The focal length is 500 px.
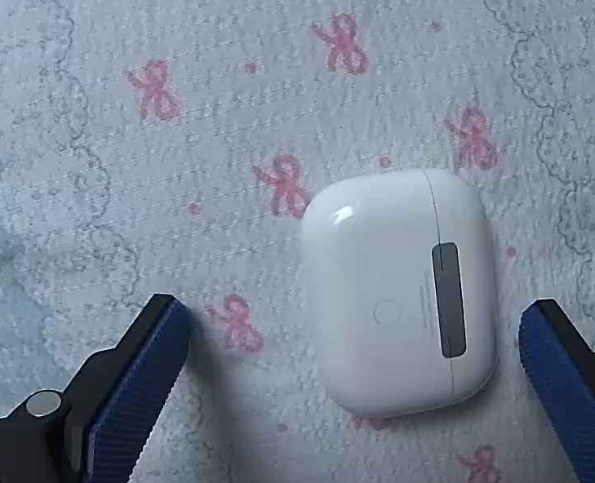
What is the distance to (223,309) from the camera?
0.412 ft

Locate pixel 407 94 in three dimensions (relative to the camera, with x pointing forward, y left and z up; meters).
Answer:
(0.117, -0.027, 0.036)

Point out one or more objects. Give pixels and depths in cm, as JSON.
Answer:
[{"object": "white earbud case", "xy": [397, 293], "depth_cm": 11.0}]

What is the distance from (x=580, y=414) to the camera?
0.078 metres

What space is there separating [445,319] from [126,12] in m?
0.110

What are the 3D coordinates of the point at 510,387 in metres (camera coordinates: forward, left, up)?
(0.125, -0.057, -0.042)

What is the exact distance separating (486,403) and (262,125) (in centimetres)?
9.5

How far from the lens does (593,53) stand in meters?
0.114

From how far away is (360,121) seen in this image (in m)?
0.119

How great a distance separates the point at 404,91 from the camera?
11.7cm

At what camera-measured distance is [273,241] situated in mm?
123

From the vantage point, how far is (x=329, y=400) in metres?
0.128

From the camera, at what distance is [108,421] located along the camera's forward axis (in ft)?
0.255

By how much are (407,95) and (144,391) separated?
0.298 ft

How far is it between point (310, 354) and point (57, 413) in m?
0.068
